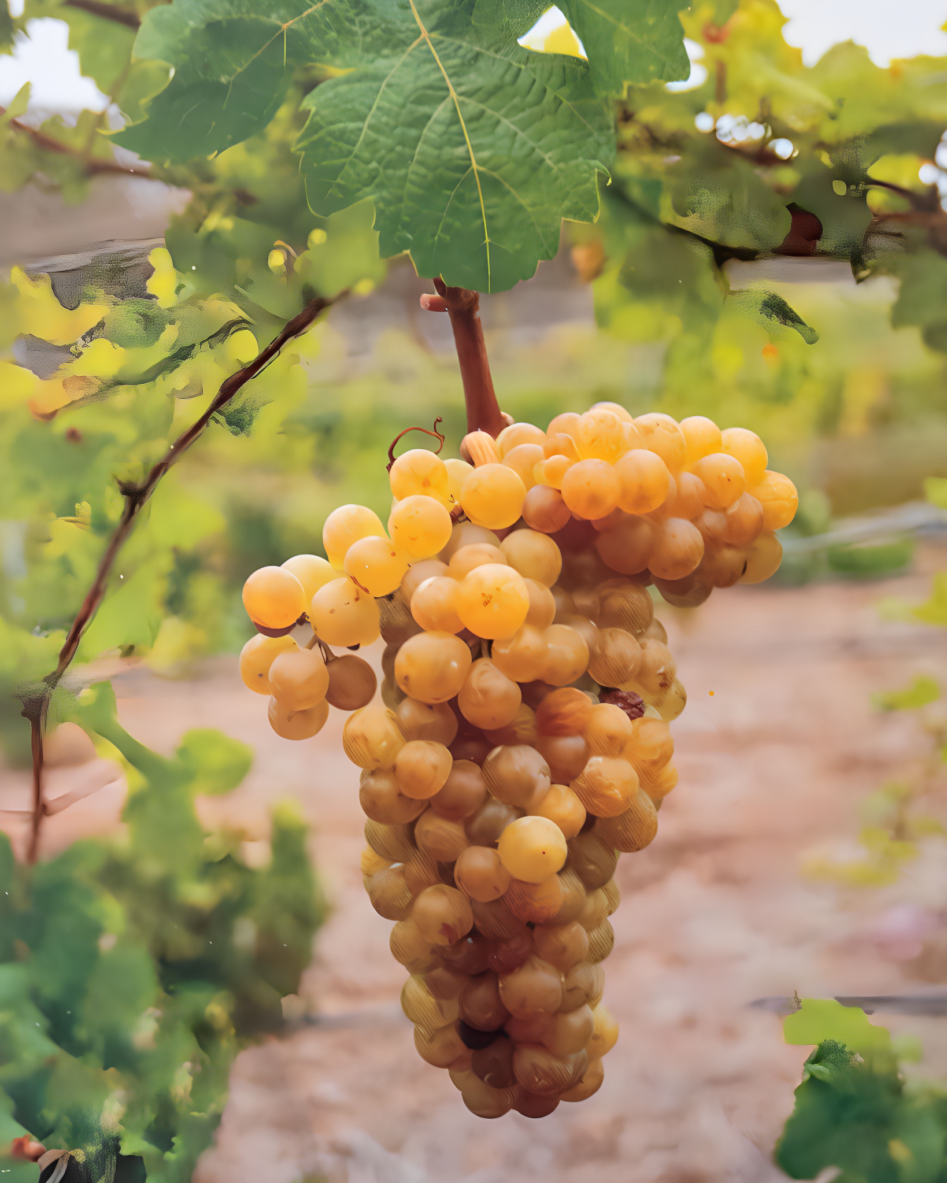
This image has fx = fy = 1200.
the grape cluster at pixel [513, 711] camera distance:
25.1 cm
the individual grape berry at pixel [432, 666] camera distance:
24.4 cm
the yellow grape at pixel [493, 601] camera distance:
24.0 cm
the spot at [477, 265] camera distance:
28.6 cm
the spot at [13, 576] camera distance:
35.6 cm
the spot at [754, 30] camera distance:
32.6 cm
